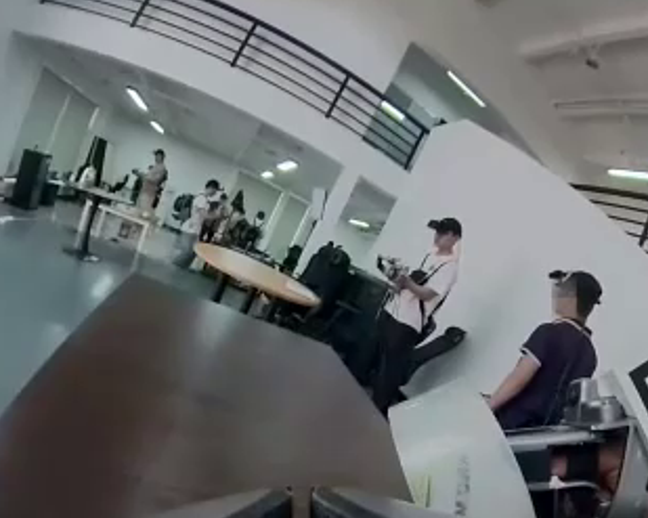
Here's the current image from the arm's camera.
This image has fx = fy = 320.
Prompt: Work out which of the surface at (491, 149) and the surface at (32, 347) is closer to the camera. Answer in a sentence.
Response: For the surface at (491, 149) versus the surface at (32, 347), closer to the camera is the surface at (32, 347).

Prompt: Let me know the depth of the surface at (332, 426). Answer in a sentence.
Response: The picture puts the surface at (332, 426) at a depth of 66 centimetres.

Prompt: What's the camera's distance to the surface at (416, 55)? Answer in a sentence.
Response: The distance between the lens and the surface at (416, 55) is 570 centimetres.

Prompt: Which is nearer in depth, the surface at (110, 76) or the surface at (246, 460)? Answer in a sentence.
Response: For the surface at (110, 76) versus the surface at (246, 460), closer to the camera is the surface at (246, 460).

Prompt: How far is the surface at (502, 162) from where the picture was taken? Answer in a sentence.
Response: In camera coordinates, the surface at (502, 162) has a depth of 359 centimetres.

Prompt: How far is the surface at (110, 76) away from the surface at (491, 149)? Answer in a sentence.
Response: A string stretched from the surface at (110, 76) to the surface at (491, 149) would measure 581 centimetres.

Prompt: Please determine how far apart the surface at (332, 426) and the surface at (246, 460) are. Answer in a sentence.
Response: Between the surface at (332, 426) and the surface at (246, 460), the distance is 29 centimetres.

